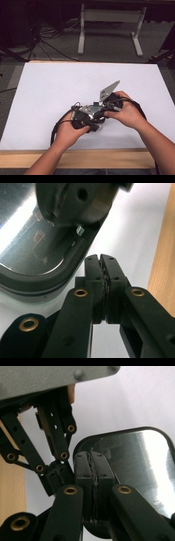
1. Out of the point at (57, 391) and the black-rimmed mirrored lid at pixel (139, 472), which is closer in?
Pretty sure it's the point at (57, 391).
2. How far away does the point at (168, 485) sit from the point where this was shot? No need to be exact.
Around 116 millimeters.
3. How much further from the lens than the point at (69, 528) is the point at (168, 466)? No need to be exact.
Depth difference is 58 millimeters.
